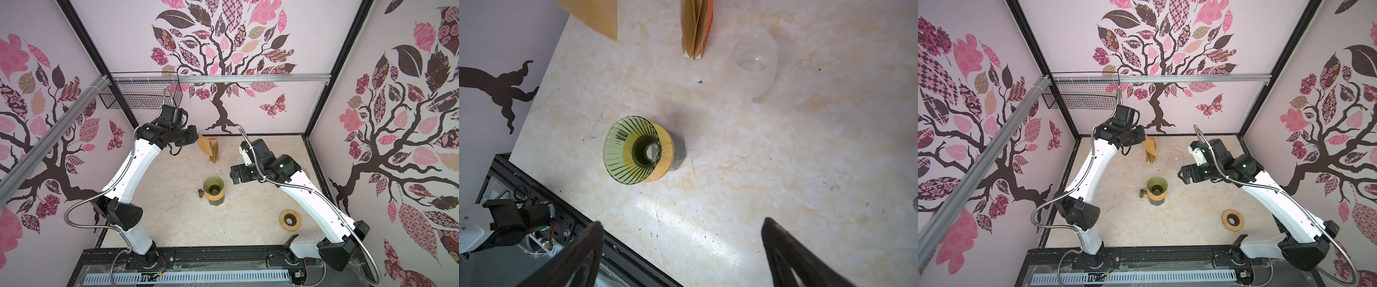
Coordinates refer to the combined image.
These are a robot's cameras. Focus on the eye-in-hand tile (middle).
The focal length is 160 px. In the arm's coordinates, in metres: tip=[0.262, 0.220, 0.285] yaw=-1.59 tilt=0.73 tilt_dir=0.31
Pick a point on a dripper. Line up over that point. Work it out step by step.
Dripper: at (632, 149)
Going straight down, the gripper lands at: (714, 188)
Gap right in the picture ≈ -0.135 m
Gap up in the picture ≈ 0.070 m
Picture right, in the arm's axes = (cos(yaw), sin(yaw)) = (cos(-1.59), sin(-1.59)) = (-0.019, -1.000)
Picture up, in the arm's axes = (-sin(yaw), cos(yaw)) = (1.000, -0.019)
Move = gap right × picture right + gap up × picture up = -0.135 × (-0.019, -1.000) + 0.070 × (1.000, -0.019) = (0.073, 0.134) m
New position = tip + move = (0.262, 0.220) + (0.073, 0.134) = (0.335, 0.354) m
Length of the move = √(0.073² + 0.134²) = 0.153 m
Already lined up (within 0.02 m)? 0.153 ≥ 0.02, so no
